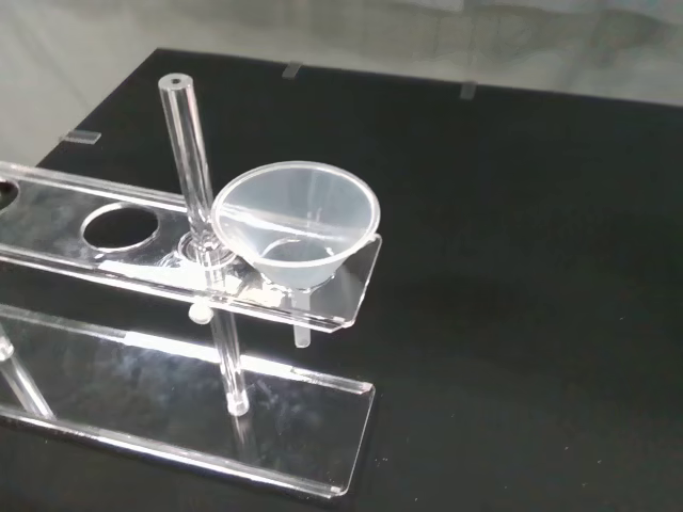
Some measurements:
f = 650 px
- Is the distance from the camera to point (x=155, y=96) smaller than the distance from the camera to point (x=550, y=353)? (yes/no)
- no
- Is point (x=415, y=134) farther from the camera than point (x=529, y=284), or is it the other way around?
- point (x=415, y=134)
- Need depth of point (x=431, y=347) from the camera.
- roughly 559 millimetres
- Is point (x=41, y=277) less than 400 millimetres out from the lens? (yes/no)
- no
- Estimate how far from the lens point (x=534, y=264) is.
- roughly 635 millimetres
